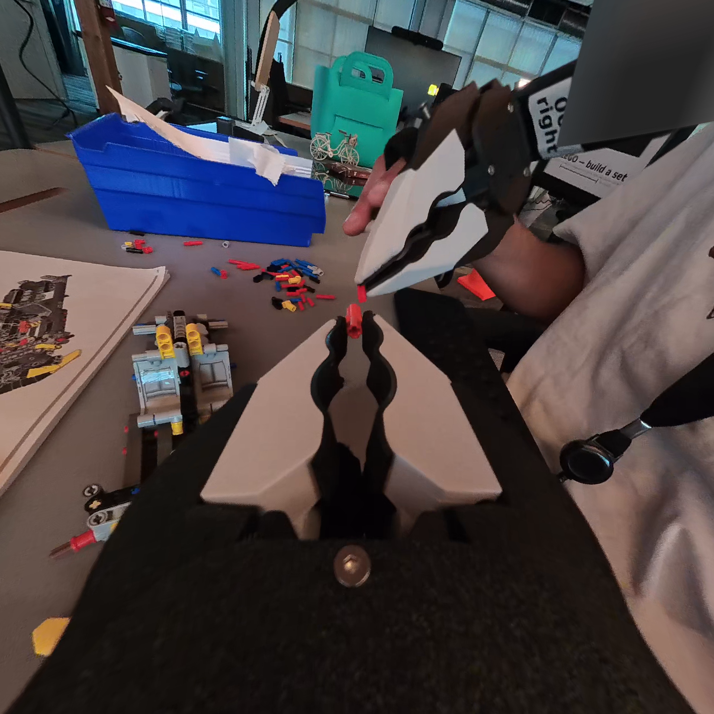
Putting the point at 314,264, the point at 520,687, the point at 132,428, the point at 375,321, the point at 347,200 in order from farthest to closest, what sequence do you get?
the point at 347,200 → the point at 314,264 → the point at 132,428 → the point at 375,321 → the point at 520,687

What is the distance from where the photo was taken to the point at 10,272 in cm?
28.6

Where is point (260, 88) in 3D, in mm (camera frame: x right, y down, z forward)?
(-387, -1081, 1207)

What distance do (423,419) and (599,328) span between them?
0.959 ft

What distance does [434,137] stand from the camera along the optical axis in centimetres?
16.0

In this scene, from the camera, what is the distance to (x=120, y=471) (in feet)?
0.589

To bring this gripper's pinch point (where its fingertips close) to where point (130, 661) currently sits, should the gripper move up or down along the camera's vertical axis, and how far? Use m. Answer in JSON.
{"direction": "down", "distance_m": 0.055}

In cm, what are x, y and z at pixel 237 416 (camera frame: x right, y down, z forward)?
(-3.4, 1.7, 8.4)

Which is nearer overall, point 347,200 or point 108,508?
point 108,508

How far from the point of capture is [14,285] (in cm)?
27.4

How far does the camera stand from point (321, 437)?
0.254ft

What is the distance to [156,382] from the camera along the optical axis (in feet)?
0.653

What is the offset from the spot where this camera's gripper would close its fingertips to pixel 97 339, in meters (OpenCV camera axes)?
(-0.214, 0.000, 0.095)

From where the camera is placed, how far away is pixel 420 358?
0.107 meters

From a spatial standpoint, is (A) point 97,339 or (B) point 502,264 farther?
(B) point 502,264

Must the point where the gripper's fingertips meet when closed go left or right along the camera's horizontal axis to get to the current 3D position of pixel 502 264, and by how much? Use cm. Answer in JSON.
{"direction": "right", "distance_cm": 16.2}

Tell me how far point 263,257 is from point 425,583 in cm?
44.7

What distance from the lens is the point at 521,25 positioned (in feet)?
16.044

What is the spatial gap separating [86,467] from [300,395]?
0.575ft

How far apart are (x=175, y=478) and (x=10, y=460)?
0.605ft

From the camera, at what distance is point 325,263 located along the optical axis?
1.509 feet

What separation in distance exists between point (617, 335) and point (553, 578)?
29.0cm

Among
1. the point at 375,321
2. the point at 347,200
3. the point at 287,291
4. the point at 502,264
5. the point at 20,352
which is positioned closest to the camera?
the point at 375,321

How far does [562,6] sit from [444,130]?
7.321m

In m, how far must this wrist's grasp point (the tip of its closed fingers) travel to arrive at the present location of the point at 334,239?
0.442

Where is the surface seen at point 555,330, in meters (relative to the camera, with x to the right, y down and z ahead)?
(0.217, -0.029, 0.327)

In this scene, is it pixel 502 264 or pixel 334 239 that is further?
pixel 334 239
